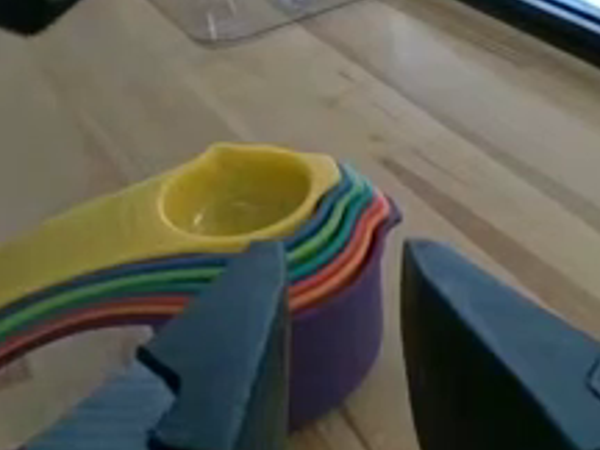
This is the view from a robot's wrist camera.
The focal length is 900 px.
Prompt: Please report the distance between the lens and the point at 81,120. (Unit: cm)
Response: About 51.0cm from the camera.

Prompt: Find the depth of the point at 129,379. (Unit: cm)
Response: About 7.1cm from the camera.

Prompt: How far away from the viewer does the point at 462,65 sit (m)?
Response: The point at 462,65 sits about 0.506m away.

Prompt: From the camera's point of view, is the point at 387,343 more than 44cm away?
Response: Nope.

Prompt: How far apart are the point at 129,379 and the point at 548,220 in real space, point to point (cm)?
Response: ~33.5cm

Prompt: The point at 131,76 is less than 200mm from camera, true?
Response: Nope.

